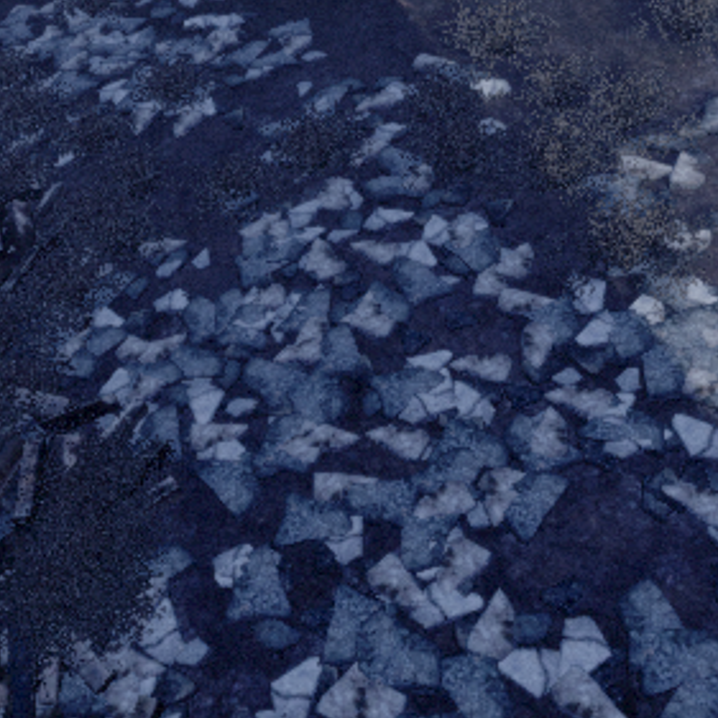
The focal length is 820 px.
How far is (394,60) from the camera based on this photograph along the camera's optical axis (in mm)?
10672

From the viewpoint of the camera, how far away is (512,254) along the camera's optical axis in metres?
7.94

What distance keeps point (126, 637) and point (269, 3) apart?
9482 millimetres

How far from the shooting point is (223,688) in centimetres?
545

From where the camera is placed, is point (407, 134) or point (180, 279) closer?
point (180, 279)

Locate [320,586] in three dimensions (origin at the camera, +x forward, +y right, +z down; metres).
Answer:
(5.91, -0.30, 1.71)

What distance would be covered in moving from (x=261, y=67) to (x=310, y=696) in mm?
8155

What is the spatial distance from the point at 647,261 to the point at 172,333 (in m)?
4.41

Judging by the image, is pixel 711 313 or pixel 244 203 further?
pixel 244 203

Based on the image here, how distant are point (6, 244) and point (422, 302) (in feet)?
15.3

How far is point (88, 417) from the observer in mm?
7064

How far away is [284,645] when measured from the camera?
557 cm

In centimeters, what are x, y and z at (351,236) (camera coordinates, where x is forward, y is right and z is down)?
(848, -11, -119)

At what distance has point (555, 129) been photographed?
873 cm

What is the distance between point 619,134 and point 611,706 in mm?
5969

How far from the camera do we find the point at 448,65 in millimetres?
9871

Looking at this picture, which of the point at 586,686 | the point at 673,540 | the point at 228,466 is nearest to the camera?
the point at 586,686

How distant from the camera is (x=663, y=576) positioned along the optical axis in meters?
5.71

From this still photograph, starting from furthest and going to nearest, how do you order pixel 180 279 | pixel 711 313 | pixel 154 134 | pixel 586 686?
pixel 154 134, pixel 180 279, pixel 711 313, pixel 586 686

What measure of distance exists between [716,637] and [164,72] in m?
8.95

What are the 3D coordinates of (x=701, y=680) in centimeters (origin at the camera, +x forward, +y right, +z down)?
(513, 214, 205)

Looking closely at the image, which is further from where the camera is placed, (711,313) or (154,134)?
(154,134)

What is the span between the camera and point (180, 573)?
6.03 meters
